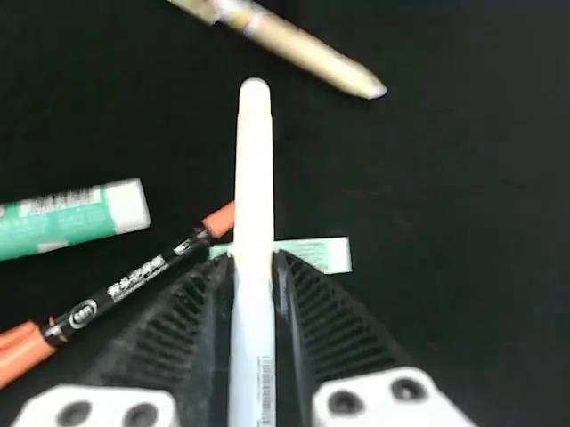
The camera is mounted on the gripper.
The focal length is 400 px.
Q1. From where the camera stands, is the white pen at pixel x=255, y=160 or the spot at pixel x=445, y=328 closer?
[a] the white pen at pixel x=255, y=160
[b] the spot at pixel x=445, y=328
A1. a

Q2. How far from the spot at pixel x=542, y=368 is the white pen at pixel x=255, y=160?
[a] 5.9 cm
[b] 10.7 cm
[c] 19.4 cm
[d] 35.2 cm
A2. c

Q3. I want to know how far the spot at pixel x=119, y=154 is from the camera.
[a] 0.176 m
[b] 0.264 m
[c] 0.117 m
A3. a

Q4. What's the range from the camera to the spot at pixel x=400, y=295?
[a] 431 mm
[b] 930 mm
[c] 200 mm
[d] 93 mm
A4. c

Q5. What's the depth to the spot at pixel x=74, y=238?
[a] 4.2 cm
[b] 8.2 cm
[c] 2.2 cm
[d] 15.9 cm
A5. d

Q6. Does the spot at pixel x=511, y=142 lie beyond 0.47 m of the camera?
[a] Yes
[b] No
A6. b

